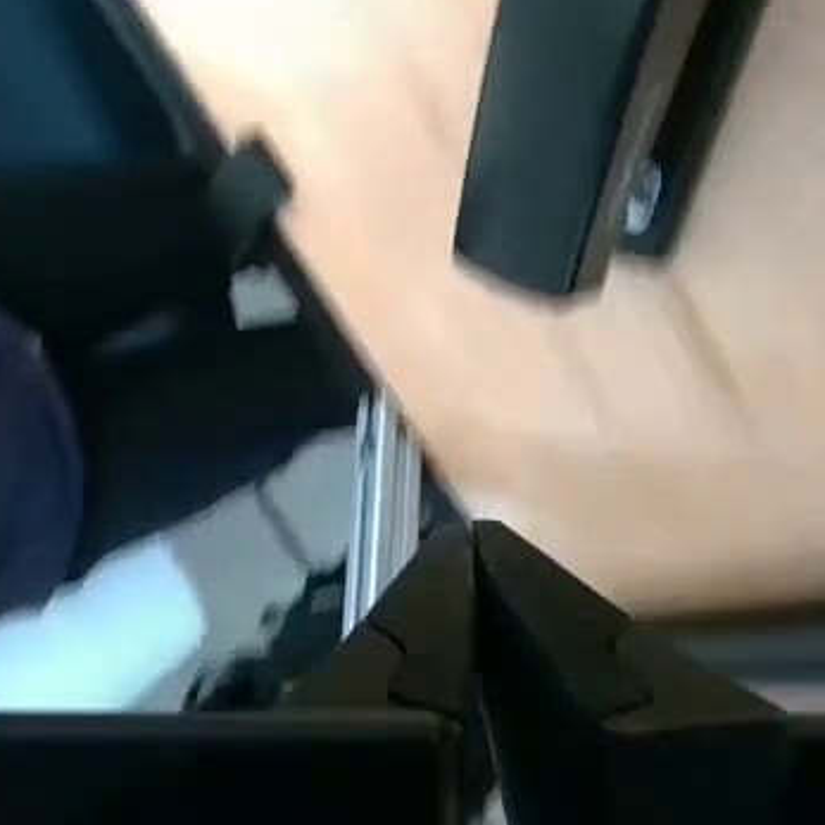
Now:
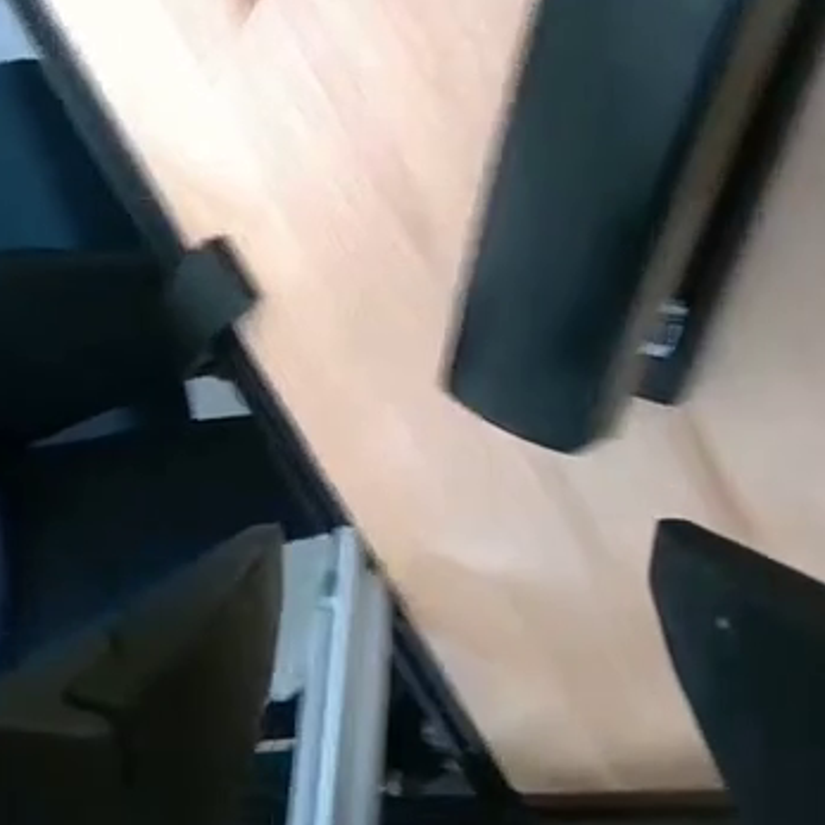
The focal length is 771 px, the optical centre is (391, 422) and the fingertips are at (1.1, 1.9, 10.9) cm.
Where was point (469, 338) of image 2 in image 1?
[471, 204]
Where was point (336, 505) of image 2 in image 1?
[371, 372]
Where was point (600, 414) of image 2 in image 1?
[591, 263]
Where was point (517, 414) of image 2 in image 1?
[516, 266]
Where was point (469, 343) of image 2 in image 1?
[472, 208]
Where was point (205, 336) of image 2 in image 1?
[244, 224]
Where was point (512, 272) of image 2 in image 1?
[505, 140]
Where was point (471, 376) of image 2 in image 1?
[476, 238]
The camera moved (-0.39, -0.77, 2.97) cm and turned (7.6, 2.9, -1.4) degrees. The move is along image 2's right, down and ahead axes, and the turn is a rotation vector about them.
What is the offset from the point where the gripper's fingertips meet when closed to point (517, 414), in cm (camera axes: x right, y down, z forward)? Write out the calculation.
Match in image 1: (516, 266)
Lens distortion: small
Corrected for the turn = (516, 266) rotated by (-7.6, -2.9, 1.4) degrees = (477, 374)
Disparity in x = 477 - 517 = -40 px
Pixels from centre = 477 - 391 = 86 px
Depth = (focal length · move right - pixels from centre · move ahead) / disparity = (771 · (-0.39) - 86 · 2.97) / (-40) = (-300.69 - 255.42) / (-40) = -556.11 / (-40) = 13.9 cm
Right of the camera = (x - centre x) · depth / focal length = (517 - 391) · 13.9 / 771 = 2.3 cm
Down from the camera = (y - centre y) · depth / focal length = (414 - 422) · 13.9 / 771 = -0.1 cm
From the fingertips = (right, down, depth) - fingertips = (2.3, -0.1, 13.9) - (1.1, 1.9, 10.9) = (1.2, -2.0, 3.0) cm
Between the fingers? no
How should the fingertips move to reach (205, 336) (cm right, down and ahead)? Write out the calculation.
Match in image 1: (244, 224)
Lens distortion: small, but the parallax is too slight for a reliable depth
Estimated depth ≈ 26.6 cm
Right of the camera = (x - centre x) · depth / focal length = (205 - 391) · 26.6 / 771 = -6.4 cm
Down from the camera = (y - centre y) · depth / focal length = (336 - 422) · 26.6 / 771 = -3.0 cm
From the fingertips = (right, down, depth) - fingertips = (-6.4, -3.0, 26.6) - (1.1, 1.9, 10.9) = (-7.5, -4.9, 15.7) cm
Between the fingers? no
